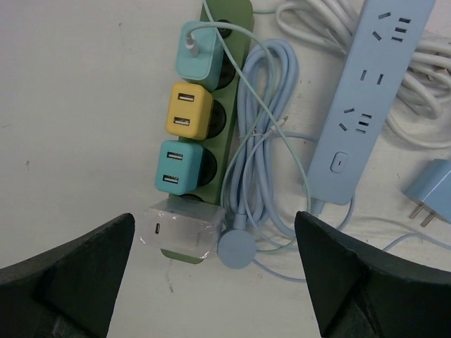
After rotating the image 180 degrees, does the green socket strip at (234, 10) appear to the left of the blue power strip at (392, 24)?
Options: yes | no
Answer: no
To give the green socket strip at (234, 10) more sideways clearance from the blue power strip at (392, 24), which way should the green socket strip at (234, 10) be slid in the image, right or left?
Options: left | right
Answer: left
